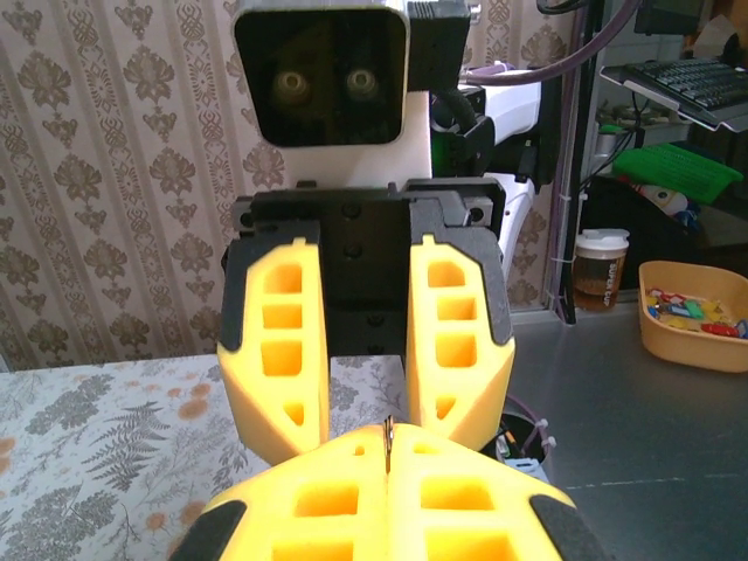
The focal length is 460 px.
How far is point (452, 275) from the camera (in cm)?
13.4
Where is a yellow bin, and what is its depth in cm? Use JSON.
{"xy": [703, 350], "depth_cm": 63.8}
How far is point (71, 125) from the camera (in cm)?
65.1
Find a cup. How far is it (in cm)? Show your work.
Position in the image: (601, 248)
Opposite edges: (594, 309), (604, 229)
Apparent size = sqrt((604 - 594)^2 + (309 - 229)^2) = 81 px
Real size: about 14.2 cm
Depth = focal length * real size / apparent size = 460 * 14.2 / 81 = 80.6 cm
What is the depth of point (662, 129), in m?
0.745
